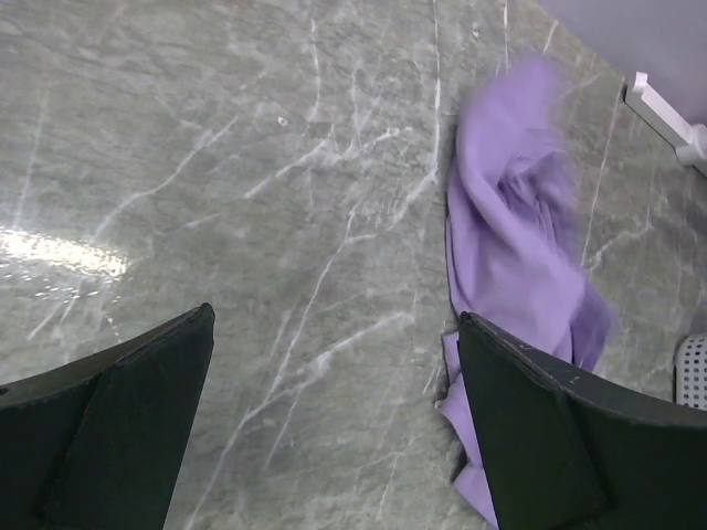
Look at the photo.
<question>Would you say the spot at pixel (293, 393) sits under 20 inches away from the camera?</question>
<answer>yes</answer>
<question>Give me the range from the camera to the spot at pixel (642, 387).</question>
<answer>21.2 inches</answer>
<question>I want to know how far the spot at pixel (623, 136) is from the camera.</question>
<answer>22.6 inches</answer>
